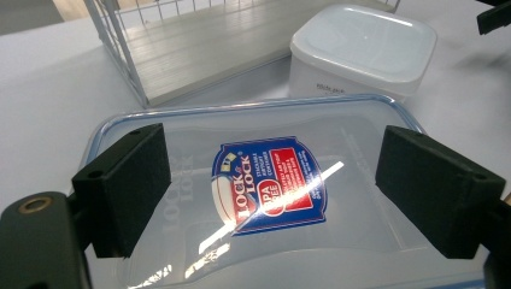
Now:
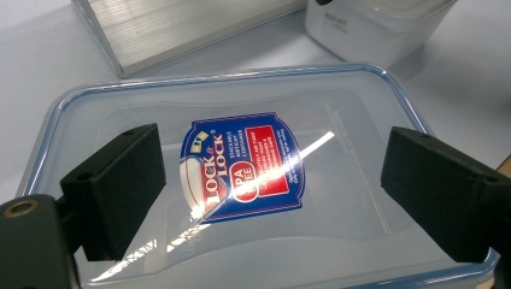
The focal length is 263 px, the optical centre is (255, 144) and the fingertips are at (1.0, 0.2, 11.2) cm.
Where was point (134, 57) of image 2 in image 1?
[159, 90]
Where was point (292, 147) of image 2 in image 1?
[313, 167]
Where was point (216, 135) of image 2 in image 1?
[243, 156]
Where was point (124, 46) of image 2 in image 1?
[150, 80]
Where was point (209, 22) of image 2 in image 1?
[225, 60]
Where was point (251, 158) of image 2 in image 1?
[276, 176]
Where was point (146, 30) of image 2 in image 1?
[169, 67]
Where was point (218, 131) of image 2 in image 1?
[245, 153]
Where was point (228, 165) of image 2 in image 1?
[255, 183]
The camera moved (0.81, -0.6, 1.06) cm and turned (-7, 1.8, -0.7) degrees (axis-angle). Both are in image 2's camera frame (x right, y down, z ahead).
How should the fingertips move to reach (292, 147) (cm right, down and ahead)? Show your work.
In image 1: (313, 167)
Lens distortion: small, but the shift is too small to rely on once the turn is undone
Depth ~ 12.3 cm
Right of the camera = (x - centre x) * depth / focal length = (292 - 255) * 12.3 / 263 = 1.7 cm
Down from the camera = (y - centre y) * depth / focal length = (147 - 144) * 12.3 / 263 = 0.1 cm
From the fingertips = (right, down, depth) - fingertips = (1.7, 0.1, 12.3) - (1.0, 0.2, 11.2) = (0.7, -0.1, 1.1) cm
Between the fingers? maybe
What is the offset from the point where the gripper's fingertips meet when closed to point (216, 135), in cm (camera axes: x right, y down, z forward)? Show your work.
In image 1: (243, 156)
Lens distortion: small
With the camera's turn undone = (243, 156) rotated by (7, -1.8, 0.7) degrees = (235, 124)
Disparity in x = 235 - 216 = 19 px
Pixels from centre = 235 - 255 = -20 px
Depth = (focal length * move right - pixels from centre * move ahead) / disparity = (263 * 0.81 - (-20) * 1.06) / 19 = (213.03 - (-21.2)) / 19 = 234.23 / 19 = 12.3 cm
Right of the camera = (x - centre x) * depth / focal length = (216 - 255) * 12.3 / 263 = -1.8 cm
Down from the camera = (y - centre y) * depth / focal length = (135 - 144) * 12.3 / 263 = -0.4 cm
From the fingertips = (right, down, depth) - fingertips = (-1.8, -0.4, 12.3) - (1.0, 0.2, 11.2) = (-2.8, -0.6, 1.1) cm
Between the fingers? maybe
